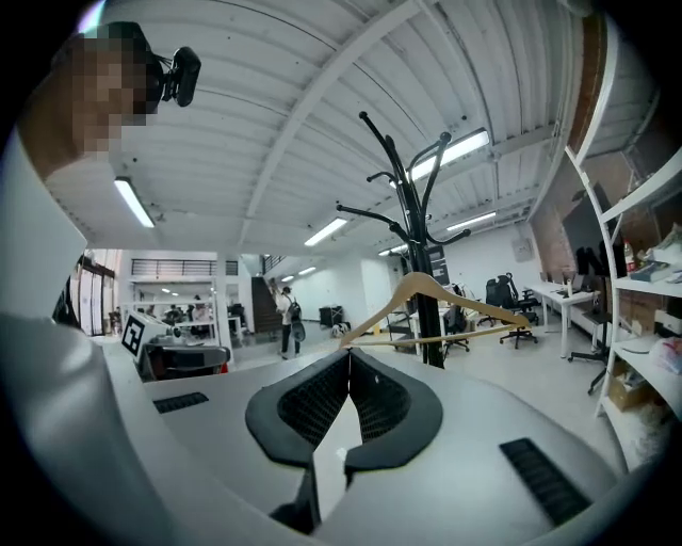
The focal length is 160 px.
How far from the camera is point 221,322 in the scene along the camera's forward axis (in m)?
3.01

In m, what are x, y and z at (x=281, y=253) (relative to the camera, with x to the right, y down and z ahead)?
(-1.734, -0.483, 4.111)

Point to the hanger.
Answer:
[426, 287]

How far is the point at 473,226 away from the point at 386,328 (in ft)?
13.36

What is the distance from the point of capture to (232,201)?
7.097 feet

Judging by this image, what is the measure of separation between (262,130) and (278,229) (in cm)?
223.0

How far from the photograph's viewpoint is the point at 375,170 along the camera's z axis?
2006 millimetres

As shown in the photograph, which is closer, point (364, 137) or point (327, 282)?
point (364, 137)

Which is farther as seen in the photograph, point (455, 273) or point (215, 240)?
point (455, 273)

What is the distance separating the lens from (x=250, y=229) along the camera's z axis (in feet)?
9.97

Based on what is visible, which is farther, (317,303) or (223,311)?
(317,303)

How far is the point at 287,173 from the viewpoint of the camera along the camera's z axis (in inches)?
73.56

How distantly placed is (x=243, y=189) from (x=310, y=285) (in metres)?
4.49

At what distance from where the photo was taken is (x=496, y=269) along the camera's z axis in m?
3.74

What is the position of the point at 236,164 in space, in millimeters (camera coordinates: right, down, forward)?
(-1344, -1294, 1518)

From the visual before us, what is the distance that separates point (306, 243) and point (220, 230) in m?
1.95

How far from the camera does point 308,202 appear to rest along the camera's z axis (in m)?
2.59

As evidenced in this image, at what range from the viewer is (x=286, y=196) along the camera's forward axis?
2.35m
